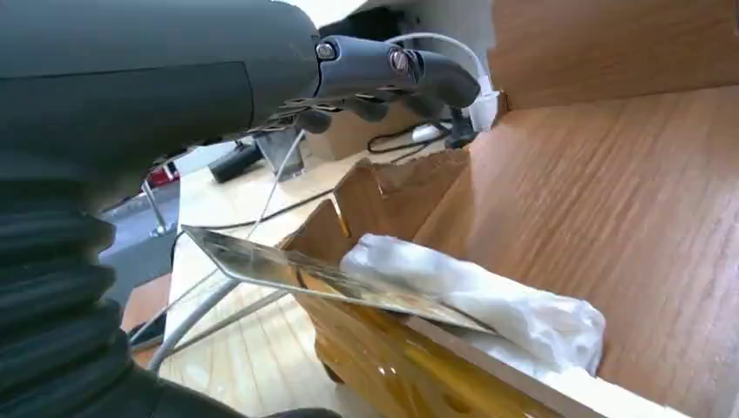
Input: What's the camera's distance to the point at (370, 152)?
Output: 67.1 cm.
